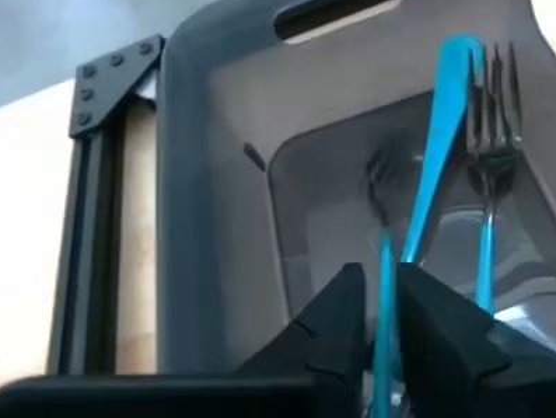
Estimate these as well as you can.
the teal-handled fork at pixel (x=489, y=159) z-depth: 0.196 m
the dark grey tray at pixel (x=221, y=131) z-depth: 0.272 m
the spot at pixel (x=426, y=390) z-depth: 0.078 m
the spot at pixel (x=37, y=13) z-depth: 2.465 m
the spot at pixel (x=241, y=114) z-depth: 0.273 m
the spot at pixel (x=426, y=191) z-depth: 0.195 m
